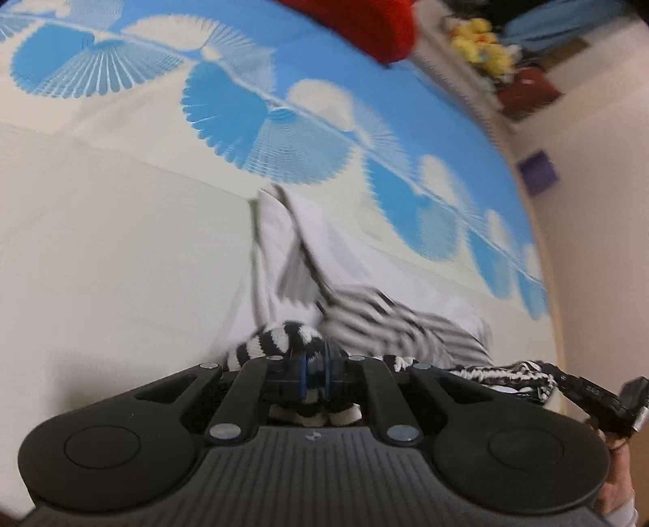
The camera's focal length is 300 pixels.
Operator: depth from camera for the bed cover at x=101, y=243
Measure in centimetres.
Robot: about 21.0cm
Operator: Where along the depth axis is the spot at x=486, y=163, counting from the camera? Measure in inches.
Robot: about 35.8in
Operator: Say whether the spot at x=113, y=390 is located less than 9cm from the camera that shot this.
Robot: no
